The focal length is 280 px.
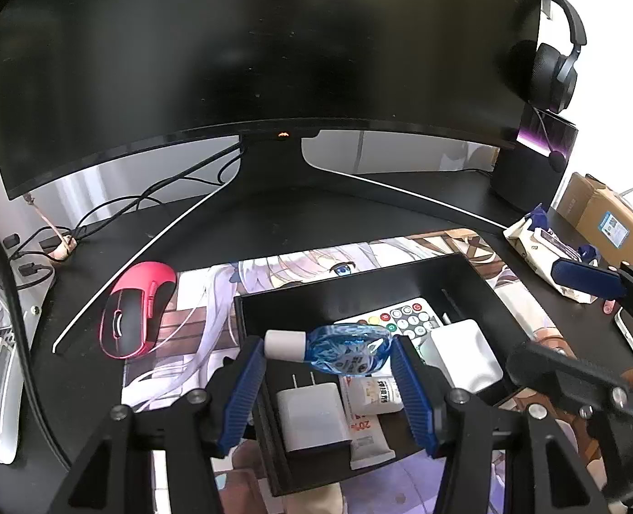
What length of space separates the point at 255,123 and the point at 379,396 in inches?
8.78

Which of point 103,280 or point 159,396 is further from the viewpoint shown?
point 103,280

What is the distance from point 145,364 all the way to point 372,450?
196mm

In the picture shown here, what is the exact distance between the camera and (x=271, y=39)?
0.541 feet

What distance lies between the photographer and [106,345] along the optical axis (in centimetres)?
18.8

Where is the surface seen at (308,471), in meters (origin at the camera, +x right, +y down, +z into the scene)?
(-0.007, 0.139, 0.143)

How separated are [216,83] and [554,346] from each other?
1.326 ft

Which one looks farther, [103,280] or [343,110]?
[103,280]

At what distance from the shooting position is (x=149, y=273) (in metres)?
0.232

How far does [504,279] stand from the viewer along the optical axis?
0.281m

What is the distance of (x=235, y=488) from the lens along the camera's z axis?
0.132 meters

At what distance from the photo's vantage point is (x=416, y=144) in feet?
1.584

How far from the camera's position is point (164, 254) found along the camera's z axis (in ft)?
1.000

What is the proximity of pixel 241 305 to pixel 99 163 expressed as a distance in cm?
18.5

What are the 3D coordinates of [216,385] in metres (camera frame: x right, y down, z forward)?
(-0.034, 0.042, 0.082)

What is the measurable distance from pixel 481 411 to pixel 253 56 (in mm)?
247

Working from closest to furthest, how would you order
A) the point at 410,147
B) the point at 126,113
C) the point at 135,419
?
the point at 135,419, the point at 126,113, the point at 410,147

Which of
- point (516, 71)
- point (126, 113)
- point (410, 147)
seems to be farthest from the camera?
point (410, 147)

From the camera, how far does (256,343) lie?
0.358 feet

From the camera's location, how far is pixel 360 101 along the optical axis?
0.218 m

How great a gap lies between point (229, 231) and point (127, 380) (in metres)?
0.214

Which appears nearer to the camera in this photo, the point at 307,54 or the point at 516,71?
the point at 307,54

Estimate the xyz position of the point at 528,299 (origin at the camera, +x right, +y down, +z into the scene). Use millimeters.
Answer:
(249, 47, 258)
